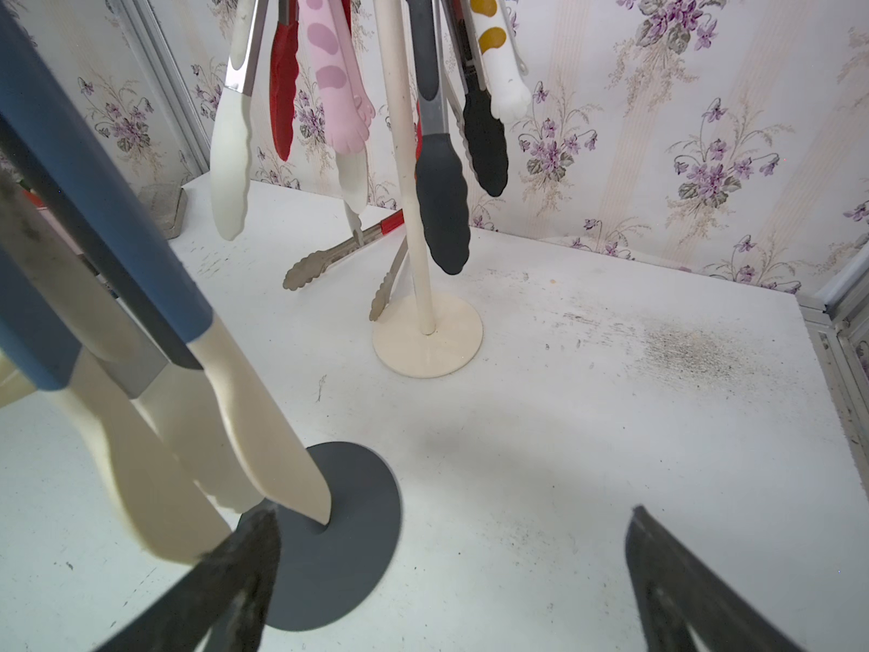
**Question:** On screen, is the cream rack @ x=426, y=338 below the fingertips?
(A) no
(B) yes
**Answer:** A

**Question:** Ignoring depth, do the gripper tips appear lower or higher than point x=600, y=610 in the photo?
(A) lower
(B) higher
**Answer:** B

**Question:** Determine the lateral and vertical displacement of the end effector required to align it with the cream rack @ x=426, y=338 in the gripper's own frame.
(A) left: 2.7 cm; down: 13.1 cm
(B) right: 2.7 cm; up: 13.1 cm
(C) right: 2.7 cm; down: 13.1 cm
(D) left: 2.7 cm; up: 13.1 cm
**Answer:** A

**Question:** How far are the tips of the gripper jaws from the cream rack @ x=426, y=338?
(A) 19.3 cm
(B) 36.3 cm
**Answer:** B

